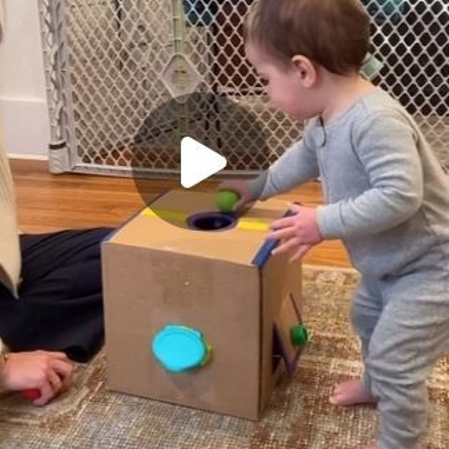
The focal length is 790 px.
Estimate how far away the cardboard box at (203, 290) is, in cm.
96.3
